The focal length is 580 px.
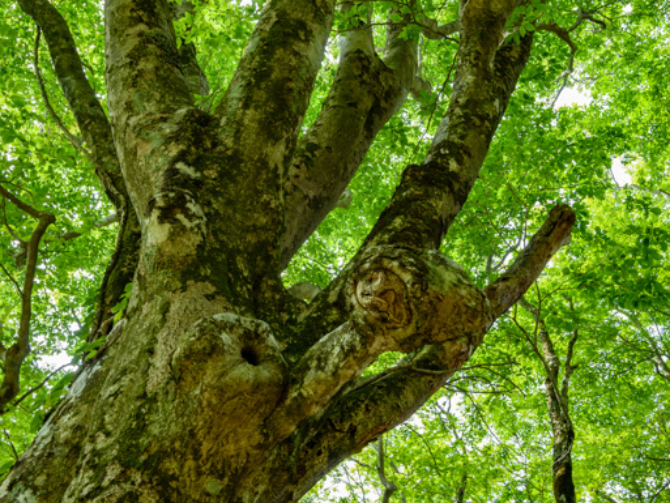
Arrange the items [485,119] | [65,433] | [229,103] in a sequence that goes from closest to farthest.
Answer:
1. [65,433]
2. [229,103]
3. [485,119]

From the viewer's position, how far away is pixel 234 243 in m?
2.23

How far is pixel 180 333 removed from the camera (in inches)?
76.3

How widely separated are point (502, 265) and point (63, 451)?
8.00m

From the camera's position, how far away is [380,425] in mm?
2419

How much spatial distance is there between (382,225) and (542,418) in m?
10.6

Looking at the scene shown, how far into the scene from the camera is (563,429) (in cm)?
656

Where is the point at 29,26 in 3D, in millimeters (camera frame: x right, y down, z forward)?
(-4795, -3592, 9867)

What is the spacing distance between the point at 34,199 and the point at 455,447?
21.9ft

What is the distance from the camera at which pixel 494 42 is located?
3501 mm

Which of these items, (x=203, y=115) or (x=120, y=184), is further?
(x=120, y=184)

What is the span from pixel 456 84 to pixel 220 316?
225 cm

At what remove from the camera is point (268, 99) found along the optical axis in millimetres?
2640

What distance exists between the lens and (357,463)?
9798mm

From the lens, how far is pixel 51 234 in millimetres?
6086

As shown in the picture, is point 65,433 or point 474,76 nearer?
point 65,433

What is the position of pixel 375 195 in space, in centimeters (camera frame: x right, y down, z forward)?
(76, -100, 1027)

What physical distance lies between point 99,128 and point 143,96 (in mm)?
851

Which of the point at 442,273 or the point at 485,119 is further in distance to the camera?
the point at 485,119

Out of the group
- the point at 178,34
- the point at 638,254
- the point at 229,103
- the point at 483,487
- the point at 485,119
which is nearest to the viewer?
the point at 229,103

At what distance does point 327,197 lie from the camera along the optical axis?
11.7ft

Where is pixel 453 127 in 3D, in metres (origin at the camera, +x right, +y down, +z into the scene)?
(0.66, -0.68, 3.10)

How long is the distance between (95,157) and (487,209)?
6.84 metres
